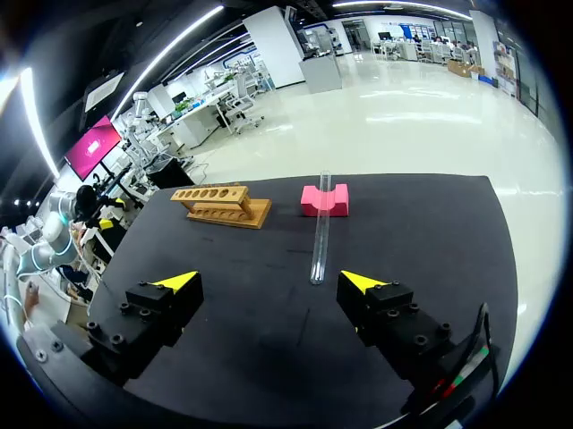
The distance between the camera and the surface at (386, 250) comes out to 0.243 metres.
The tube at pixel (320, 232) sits 0.308 metres from the camera.
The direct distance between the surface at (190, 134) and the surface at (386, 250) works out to 3.959 metres.
